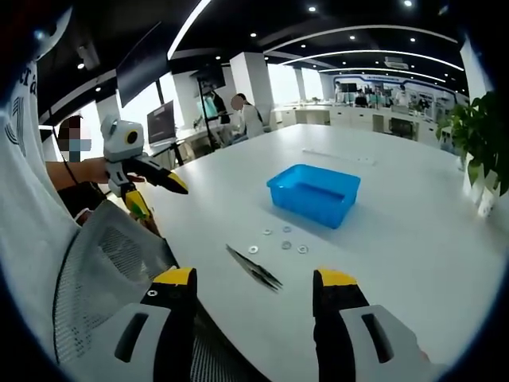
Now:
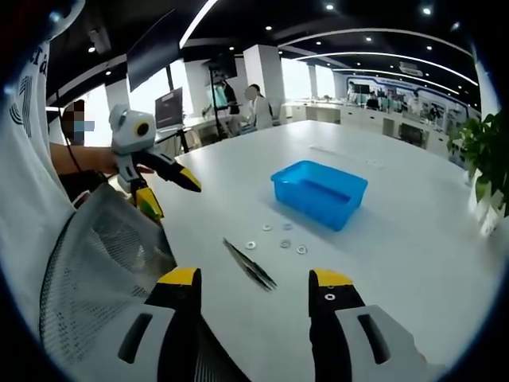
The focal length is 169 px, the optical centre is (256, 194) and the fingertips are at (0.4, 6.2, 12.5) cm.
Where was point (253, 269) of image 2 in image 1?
[258, 271]
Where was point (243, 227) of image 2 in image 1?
[244, 232]
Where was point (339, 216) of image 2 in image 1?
[335, 215]
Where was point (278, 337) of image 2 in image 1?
[288, 336]
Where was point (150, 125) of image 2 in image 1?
[139, 133]
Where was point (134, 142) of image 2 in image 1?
[124, 150]
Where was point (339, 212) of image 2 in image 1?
[335, 210]
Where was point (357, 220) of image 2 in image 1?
[353, 216]
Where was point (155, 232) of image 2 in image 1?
[159, 245]
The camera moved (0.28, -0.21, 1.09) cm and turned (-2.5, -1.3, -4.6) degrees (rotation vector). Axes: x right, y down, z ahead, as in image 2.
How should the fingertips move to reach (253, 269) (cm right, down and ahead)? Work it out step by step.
In image 1: (258, 271)
Lens distortion: small
With the camera's turn undone = (258, 271) rotated by (2.5, 1.3, 4.6) degrees = (256, 262)
Disparity in y = 262 - 269 = -7 px, too small to triangulate
Depth: about 21.8 cm
Right of the camera: about -0.4 cm
Down from the camera: about 10.3 cm
Offset = (right, down, depth) - fingertips = (-0.4, 10.3, 21.8) - (0.4, 6.2, 12.5) = (-0.8, 4.1, 9.3) cm
Would the fingertips close on that exact spot? no
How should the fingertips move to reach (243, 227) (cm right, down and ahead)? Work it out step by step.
In image 1: (244, 232)
Lens distortion: small
With the camera's turn undone = (244, 232) rotated by (2.5, 1.3, 4.6) degrees = (245, 223)
Disparity in y = 223 - 227 = -4 px, too small to triangulate
Depth: about 29.5 cm
Right of the camera = (x - centre x) * depth / focal length = (243 - 256) * 29.5 / 169 = -2.3 cm
Down from the camera = (y - centre y) * depth / focal length = (227 - 194) * 29.5 / 169 = 5.8 cm
Offset = (right, down, depth) - fingertips = (-2.3, 5.8, 29.5) - (0.4, 6.2, 12.5) = (-2.7, -0.4, 17.0) cm
Would the fingertips close on that exact spot? no
